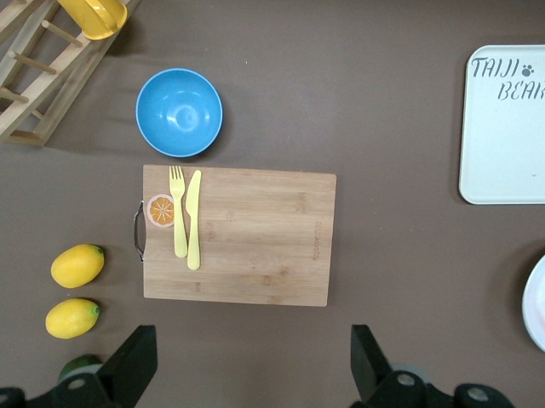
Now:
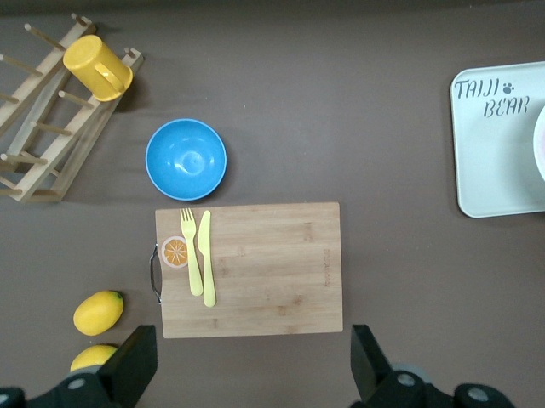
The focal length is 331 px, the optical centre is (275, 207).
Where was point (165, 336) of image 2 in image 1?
[145, 295]
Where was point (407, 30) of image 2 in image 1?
out of view
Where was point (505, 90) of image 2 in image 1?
[524, 72]
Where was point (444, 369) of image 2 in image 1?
[423, 351]
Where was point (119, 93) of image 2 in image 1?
[111, 32]
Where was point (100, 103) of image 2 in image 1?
[90, 41]
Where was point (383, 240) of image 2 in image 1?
[377, 218]
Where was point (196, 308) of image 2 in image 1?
[179, 269]
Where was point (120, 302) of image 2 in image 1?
[101, 257]
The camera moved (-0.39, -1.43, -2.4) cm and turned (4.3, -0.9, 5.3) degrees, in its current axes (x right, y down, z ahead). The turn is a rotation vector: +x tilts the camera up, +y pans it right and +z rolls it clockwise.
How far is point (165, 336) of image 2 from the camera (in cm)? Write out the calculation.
Same point in image 1: (145, 295)
Lens distortion: small
Corrected for the turn = (145, 295) rotated by (-4.3, 0.9, -5.3) degrees = (158, 333)
Disparity in x = 158 - 165 = -7 px, too small to triangulate
Estimated depth ≈ 60.0 cm
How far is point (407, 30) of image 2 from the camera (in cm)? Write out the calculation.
Same point in image 1: out of view, so can't triangulate
Estimated depth ≈ 58.5 cm
